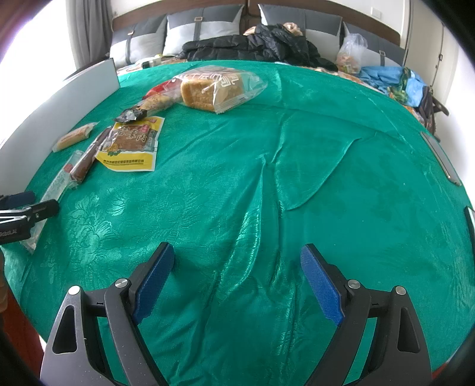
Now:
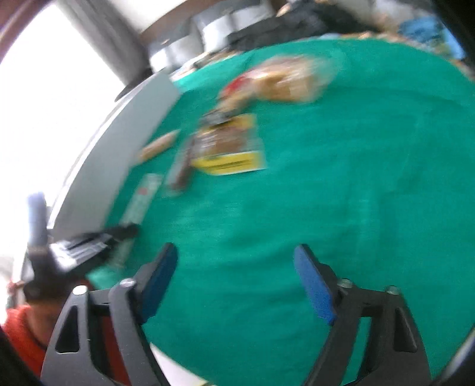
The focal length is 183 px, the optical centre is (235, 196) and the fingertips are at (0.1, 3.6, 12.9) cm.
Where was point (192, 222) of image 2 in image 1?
[80, 215]
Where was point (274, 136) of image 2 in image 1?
[181, 140]
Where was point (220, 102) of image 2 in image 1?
[142, 100]
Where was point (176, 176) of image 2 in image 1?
[76, 167]
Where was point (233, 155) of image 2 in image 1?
[132, 153]
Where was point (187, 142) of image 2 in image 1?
[100, 135]
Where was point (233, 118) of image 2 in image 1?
[148, 118]
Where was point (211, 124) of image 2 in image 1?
[125, 120]
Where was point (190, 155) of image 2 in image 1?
[97, 148]
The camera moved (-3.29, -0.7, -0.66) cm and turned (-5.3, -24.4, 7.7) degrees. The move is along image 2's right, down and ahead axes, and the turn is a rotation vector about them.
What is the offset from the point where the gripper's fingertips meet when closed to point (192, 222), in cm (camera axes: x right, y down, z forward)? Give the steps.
Same point in image 1: (80, 215)
Lens distortion: too large to triangulate
Estimated depth: about 18.5 cm
Right of the camera: about -4.5 cm
Down from the camera: about 2.6 cm
From the fingertips = (right, down, depth) - fingertips = (-4.5, 2.6, 18.5) - (0.1, 3.6, 12.9) = (-4.6, -1.0, 5.6) cm
Between the fingers? no
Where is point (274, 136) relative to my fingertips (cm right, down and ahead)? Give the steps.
Same point in image 1: (181, 140)
Lens distortion: too large to triangulate
Estimated depth: about 19.8 cm
Right of the camera: about 4.4 cm
Down from the camera: about -6.9 cm
From the fingertips = (right, down, depth) - fingertips = (4.4, -6.9, 19.8) - (0.1, 3.6, 12.9) = (4.3, -10.5, 6.9) cm
Between the fingers? no
